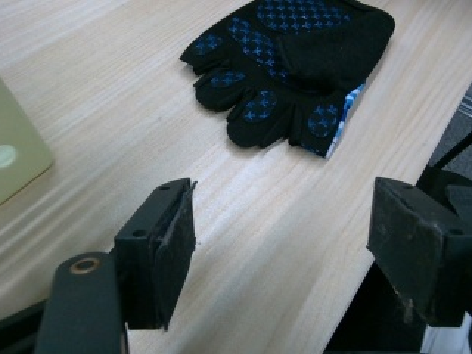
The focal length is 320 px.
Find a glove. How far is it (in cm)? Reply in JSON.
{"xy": [285, 58], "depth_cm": 15.9}
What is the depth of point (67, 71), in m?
0.157
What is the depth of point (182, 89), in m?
0.161
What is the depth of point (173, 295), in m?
0.078
